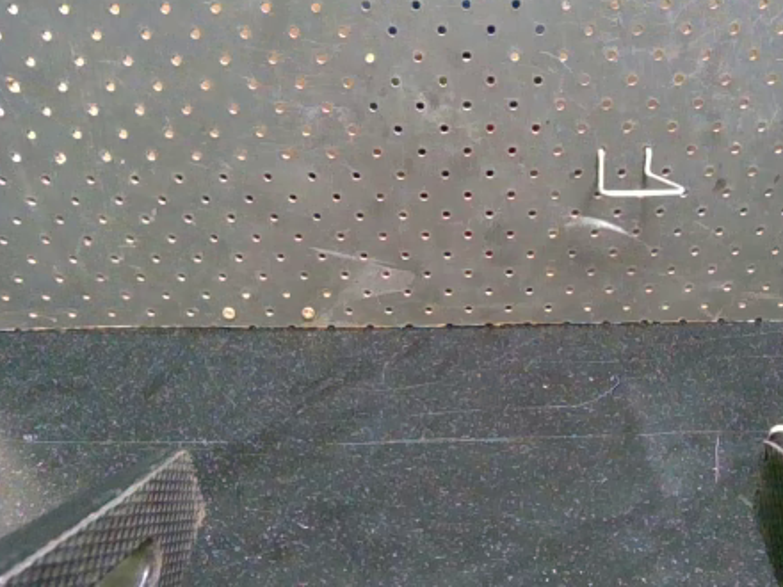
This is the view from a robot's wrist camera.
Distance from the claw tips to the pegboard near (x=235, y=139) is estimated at 287 mm.
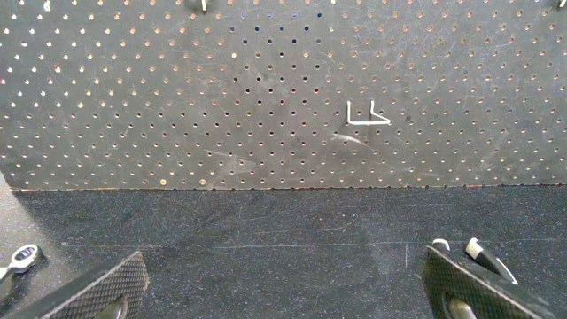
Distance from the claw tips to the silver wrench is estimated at 325 mm.
